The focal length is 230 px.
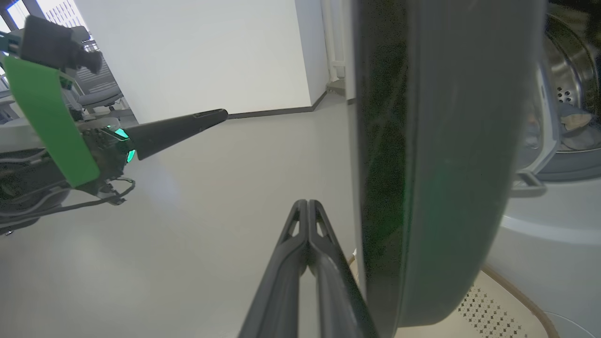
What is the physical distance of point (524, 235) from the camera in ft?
1.041

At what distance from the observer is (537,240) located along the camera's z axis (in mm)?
304

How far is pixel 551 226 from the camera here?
0.931ft

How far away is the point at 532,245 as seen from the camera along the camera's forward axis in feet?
1.024

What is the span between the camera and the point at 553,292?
12.00 inches

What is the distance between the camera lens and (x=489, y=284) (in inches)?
14.65

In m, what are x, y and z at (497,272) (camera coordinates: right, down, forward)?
(0.332, 0.174, 0.372)

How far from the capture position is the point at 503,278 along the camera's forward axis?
0.353 meters

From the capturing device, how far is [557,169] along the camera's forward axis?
27.4 cm

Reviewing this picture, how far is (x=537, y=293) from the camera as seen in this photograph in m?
0.327
